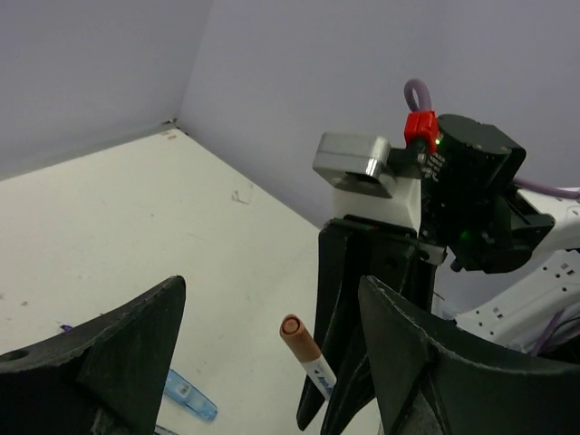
[request] Is pixel <144, 138> more remote from the camera than pixel <149, 19>? (Y/N)
[reply] Y
[request] How far is pixel <43, 199> away from pixel <459, 92>? A rough figure will do. Spell it out.
[reply] seventy-five centimetres
[request] What margin of depth does pixel <282, 91> have over pixel <43, 199>? A rough figure will do. Spell it out.
[reply] twenty-five centimetres
[request] How far from the camera would you say pixel <63, 202> is? A rough figure will do. Spell it out.
[reply] fifty-seven centimetres
